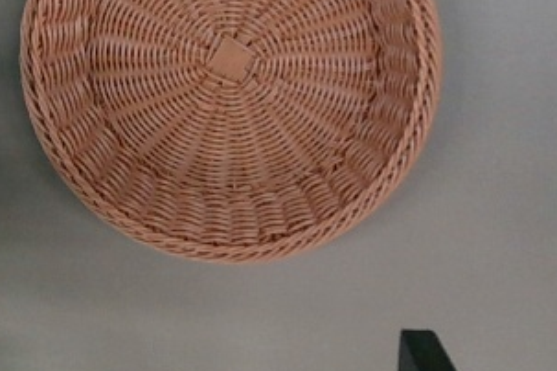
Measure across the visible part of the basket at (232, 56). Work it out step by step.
Actual size ~ 29.1 cm
Edge pixels: (21, 56), (440, 56)
Apparent size = 440 - 21 = 419 px
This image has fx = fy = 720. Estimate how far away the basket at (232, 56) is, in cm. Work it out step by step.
Distance from the camera = focal length * actual size / apparent size = 720 * 29.1 / 419 = 50.0 cm
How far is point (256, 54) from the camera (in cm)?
53.6
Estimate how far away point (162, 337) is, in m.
0.615
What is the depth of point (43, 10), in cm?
49.2
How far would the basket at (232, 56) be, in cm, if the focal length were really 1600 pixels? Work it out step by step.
Distance from the camera = focal length * actual size / apparent size = 1600 * 29.1 / 419 = 111.1 cm
